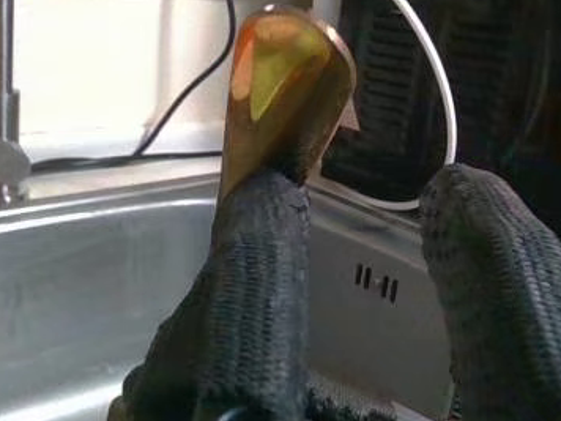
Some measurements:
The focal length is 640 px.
> What is the true 3D distance from pixel [538, 242] to pixel [538, 120]?
46.4 centimeters or so.
> What's the spatial distance between pixel [557, 54] and pixel [188, 131]?
Best guess: 38.6 centimeters.
> Checking: how far is pixel [164, 22] from my camera right now?
Close to 62.9 centimeters.
> Report the depth difference of pixel [188, 131] with respect to pixel [449, 177].
Just about 59.7 centimeters.
